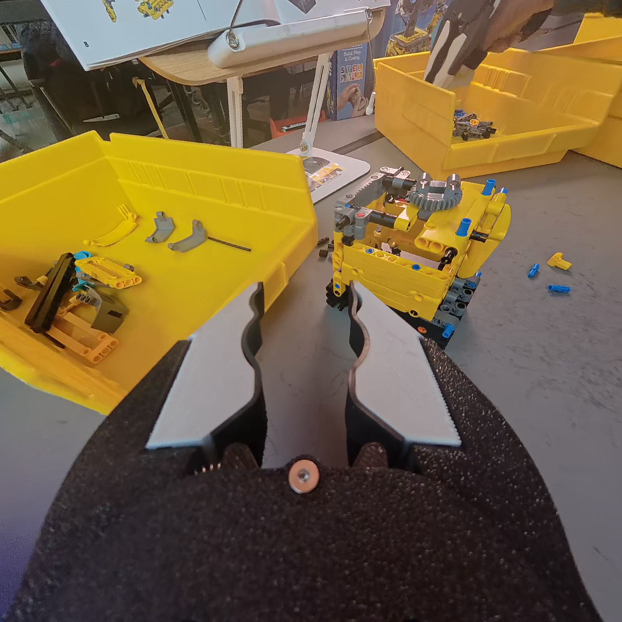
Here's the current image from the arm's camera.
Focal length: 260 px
Operator: distance from camera to the surface at x=251, y=86 in meters? Leave out the unit.
Robot: 2.012
Operator: How far apart, point to point, are the surface at x=447, y=512 and the surface at x=52, y=181 in meters? Leave out the unit.
Robot: 0.422
Operator: From where this photo was taken, how far away is the surface at x=433, y=82 in meters? Leave out the unit.
Robot: 0.418
